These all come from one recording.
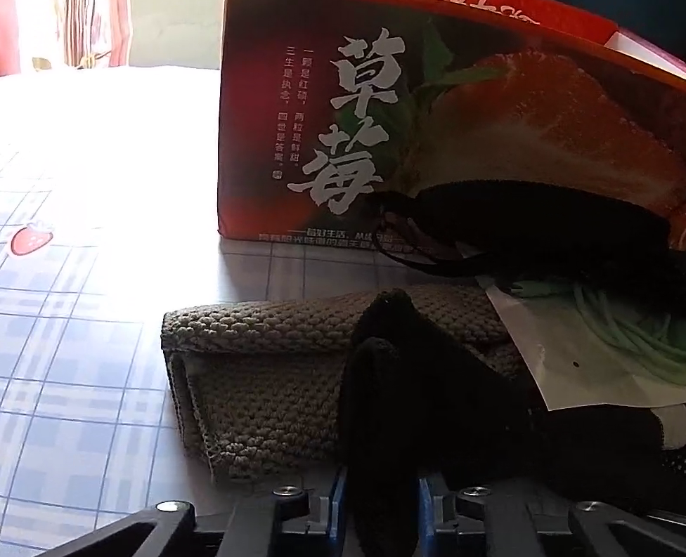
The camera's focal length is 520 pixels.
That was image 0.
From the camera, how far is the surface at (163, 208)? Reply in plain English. Close to 28 centimeters.
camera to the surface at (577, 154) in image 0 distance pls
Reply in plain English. The surface at (577, 154) in image 0 sits about 23 centimeters away.
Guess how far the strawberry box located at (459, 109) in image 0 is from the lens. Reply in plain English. Looks like 22 centimeters.
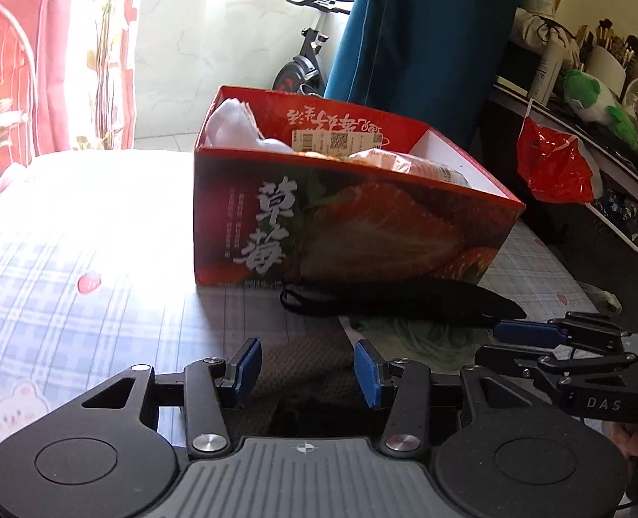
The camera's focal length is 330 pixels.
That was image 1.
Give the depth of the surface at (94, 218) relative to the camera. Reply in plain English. 31 centimeters.
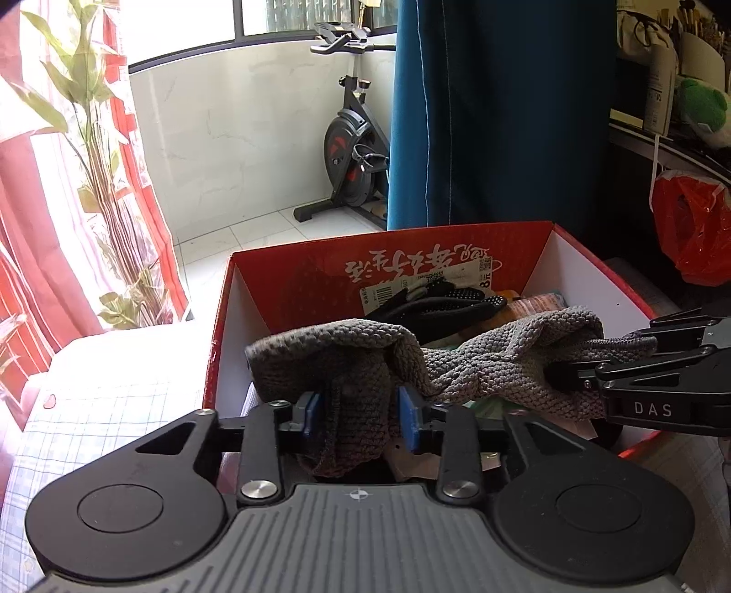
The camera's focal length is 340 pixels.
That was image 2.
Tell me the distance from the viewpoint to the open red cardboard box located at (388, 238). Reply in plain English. Maybe 28 centimeters.
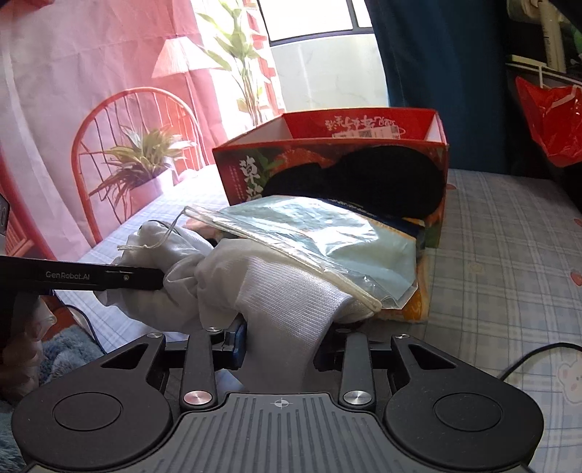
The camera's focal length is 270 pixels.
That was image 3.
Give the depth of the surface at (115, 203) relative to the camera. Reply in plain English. The depth is 57 centimeters.
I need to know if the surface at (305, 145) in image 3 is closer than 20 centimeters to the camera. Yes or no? No
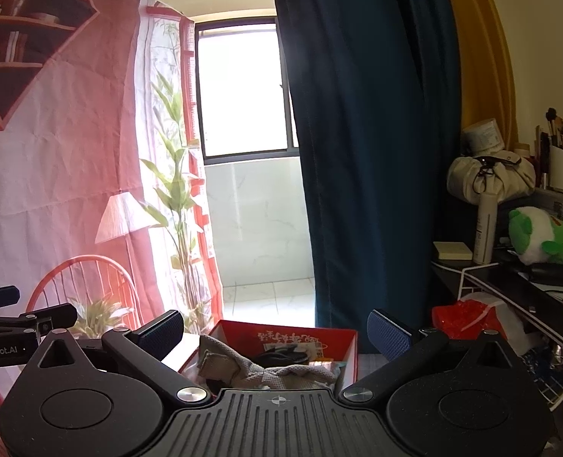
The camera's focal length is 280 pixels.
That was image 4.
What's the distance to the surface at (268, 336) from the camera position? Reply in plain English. Roughly 59 centimeters from the viewpoint.
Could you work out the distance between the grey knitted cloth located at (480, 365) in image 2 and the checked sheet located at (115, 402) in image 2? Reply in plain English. 36 centimeters or so.
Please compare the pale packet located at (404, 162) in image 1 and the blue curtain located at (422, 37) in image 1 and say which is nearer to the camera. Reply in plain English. The pale packet is the nearer one.
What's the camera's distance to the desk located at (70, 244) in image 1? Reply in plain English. 27 centimeters, roughly.
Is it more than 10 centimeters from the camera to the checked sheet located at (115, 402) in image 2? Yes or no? Yes
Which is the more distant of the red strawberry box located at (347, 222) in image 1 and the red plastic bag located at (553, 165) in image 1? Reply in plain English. Probably the red plastic bag.
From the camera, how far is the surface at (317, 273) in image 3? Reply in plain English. 12 centimeters, roughly.
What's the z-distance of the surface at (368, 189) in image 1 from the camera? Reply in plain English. Roughly 24 centimeters from the viewpoint.
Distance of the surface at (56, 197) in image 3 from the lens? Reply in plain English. Maybe 43 centimeters.
